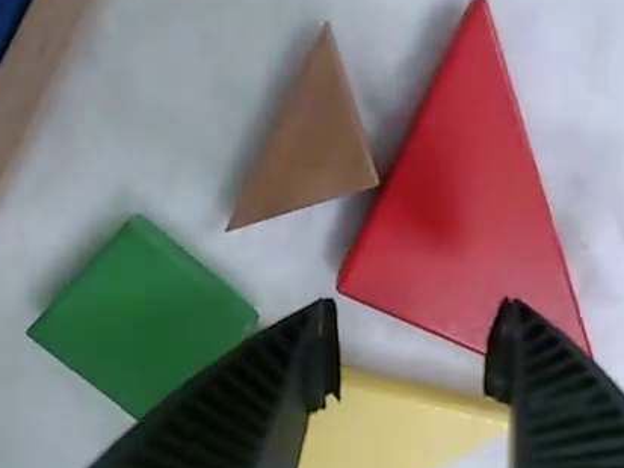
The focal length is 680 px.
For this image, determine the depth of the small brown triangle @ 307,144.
It's roughly 0.136 meters from the lens.

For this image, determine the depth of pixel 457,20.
It's roughly 0.135 meters from the lens.

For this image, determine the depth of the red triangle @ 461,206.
It's roughly 0.137 meters from the lens.

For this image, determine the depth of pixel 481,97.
It's roughly 0.130 meters from the lens.

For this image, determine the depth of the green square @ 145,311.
It's roughly 0.146 meters from the lens.

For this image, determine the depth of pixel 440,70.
It's roughly 0.131 meters from the lens.

